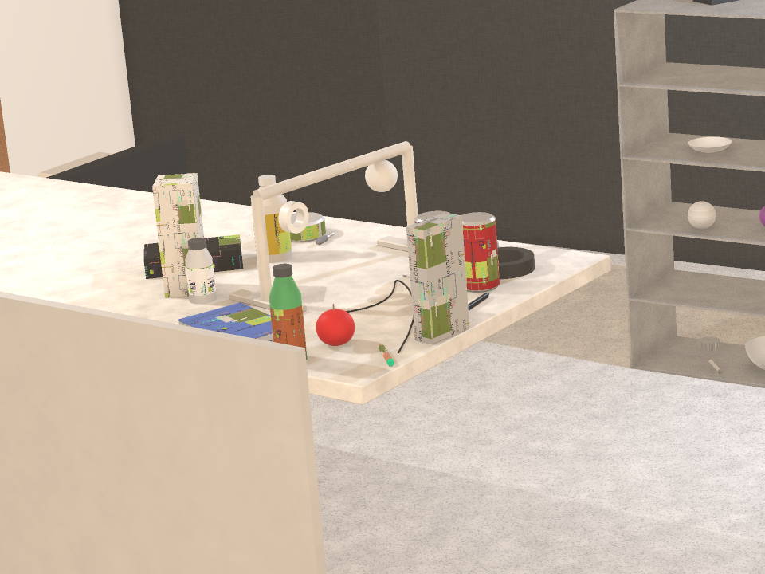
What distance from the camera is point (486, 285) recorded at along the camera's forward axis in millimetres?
3611

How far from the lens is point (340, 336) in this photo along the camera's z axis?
339.1 centimetres

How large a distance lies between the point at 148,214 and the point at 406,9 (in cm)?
235.7

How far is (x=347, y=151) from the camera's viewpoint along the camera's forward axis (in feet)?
22.04

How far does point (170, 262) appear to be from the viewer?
12.152ft

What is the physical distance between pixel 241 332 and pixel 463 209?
10.204 ft

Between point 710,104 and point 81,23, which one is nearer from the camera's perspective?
point 710,104

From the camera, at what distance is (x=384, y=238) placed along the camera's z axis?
12.851 feet

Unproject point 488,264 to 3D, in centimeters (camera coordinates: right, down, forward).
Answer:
(17.5, -3.8, 360.2)

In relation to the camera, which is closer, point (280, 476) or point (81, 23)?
point (280, 476)

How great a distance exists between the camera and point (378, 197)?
6.70 metres

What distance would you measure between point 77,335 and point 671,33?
117.75 inches

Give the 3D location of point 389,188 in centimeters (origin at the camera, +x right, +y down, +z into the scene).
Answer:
(1.2, -17.1, 377.5)

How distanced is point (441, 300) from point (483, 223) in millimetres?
241

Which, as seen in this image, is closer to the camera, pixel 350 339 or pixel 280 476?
pixel 280 476

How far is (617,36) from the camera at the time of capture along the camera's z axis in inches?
201.33

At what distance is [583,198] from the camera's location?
20.605 ft

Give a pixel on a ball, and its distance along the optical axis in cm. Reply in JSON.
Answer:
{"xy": [381, 176], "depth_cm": 375.6}
